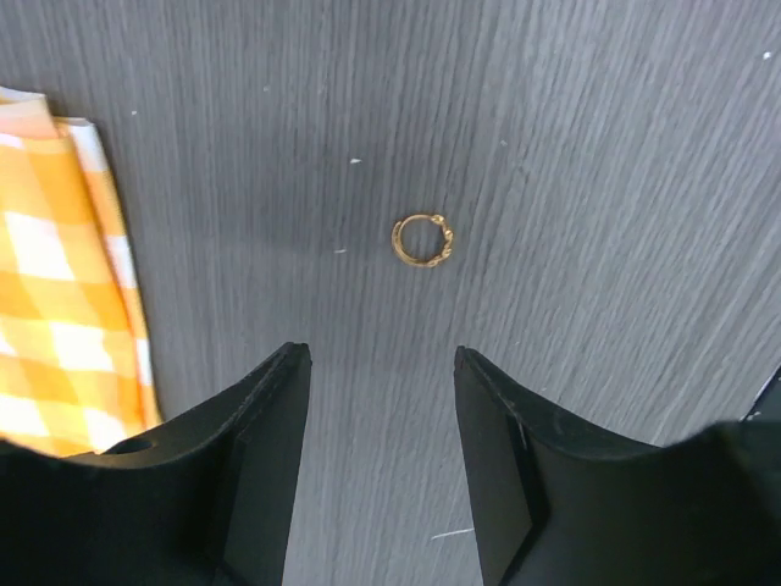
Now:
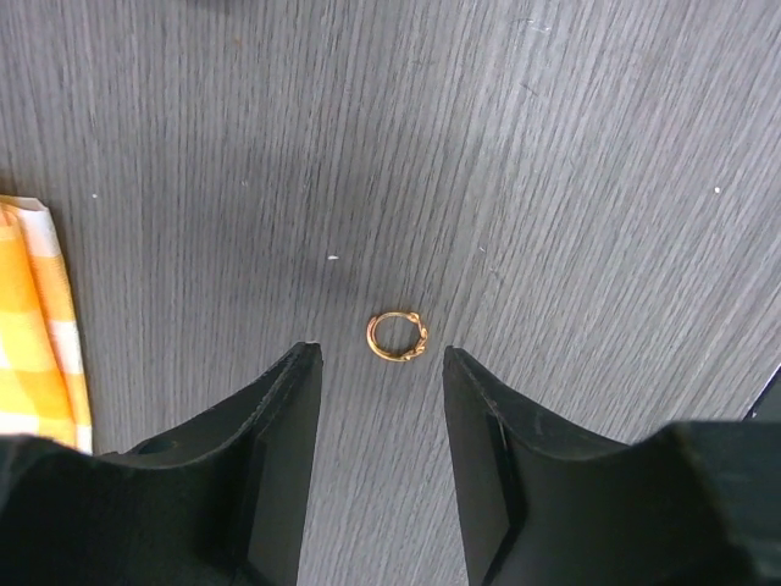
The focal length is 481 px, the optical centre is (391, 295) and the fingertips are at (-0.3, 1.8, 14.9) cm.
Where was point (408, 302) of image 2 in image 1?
[432, 203]
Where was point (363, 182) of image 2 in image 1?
[379, 79]
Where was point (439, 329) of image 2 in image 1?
[465, 231]
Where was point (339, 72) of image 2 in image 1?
out of view
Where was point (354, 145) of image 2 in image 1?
[368, 40]
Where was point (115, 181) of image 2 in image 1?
[150, 96]
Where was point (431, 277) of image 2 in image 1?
[453, 176]
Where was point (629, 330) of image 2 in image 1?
[668, 227]
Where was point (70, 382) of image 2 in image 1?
[126, 296]
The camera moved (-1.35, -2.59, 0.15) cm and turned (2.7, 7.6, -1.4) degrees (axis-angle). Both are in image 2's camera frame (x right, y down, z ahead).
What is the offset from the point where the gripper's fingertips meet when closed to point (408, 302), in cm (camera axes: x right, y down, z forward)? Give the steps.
In image 1: (432, 203)
Lens distortion: small
Without the rotation = (432, 203) rotated by (-2.7, -7.6, 1.4) degrees = (370, 227)
Shift in y = 227 − 302 = -75 px
Pixels from centre = 227 − 295 = -68 px
Depth = (focal length × move down − pixels from centre × move ahead) / shift = (481 × (-2.59) − (-68) × 0.15) / (-75) = (-1245.79 − (-10.2)) / (-75) = -1235.59 / (-75) = 16.5 cm
Right of the camera = (x − centre x) × depth / focal length = (408 − 391) × 16.5 / 481 = 0.6 cm
Down from the camera = (y − centre y) × depth / focal length = (302 − 295) × 16.5 / 481 = 0.2 cm
From the fingertips = (right, down, depth) − fingertips = (0.6, 0.2, 16.5) − (-0.3, 1.8, 14.9) = (0.9, -1.6, 1.6) cm
Between the fingers? no
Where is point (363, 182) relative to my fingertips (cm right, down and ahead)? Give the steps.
In image 1: (379, 79)
Lens distortion: small
Without the rotation = (379, 79) rotated by (-2.7, -7.6, 1.4) degrees = (320, 102)
Shift in y = 102 − 182 = -80 px
Pixels from centre = 102 − 295 = -193 px
Depth = (focal length × move down − pixels from centre × move ahead) / shift = (481 × (-2.59) − (-193) × 0.15) / (-80) = (-1245.79 − (-28.95)) / (-80) = -1216.84 / (-80) = 15.2 cm
Right of the camera = (x − centre x) × depth / focal length = (363 − 391) × 15.2 / 481 = -0.9 cm
Down from the camera = (y − centre y) × depth / focal length = (182 − 295) × 15.2 / 481 = -3.6 cm
From the fingertips = (right, down, depth) − fingertips = (-0.9, -3.6, 15.2) − (-0.3, 1.8, 14.9) = (-0.6, -5.4, 0.3) cm
Between the fingers? no
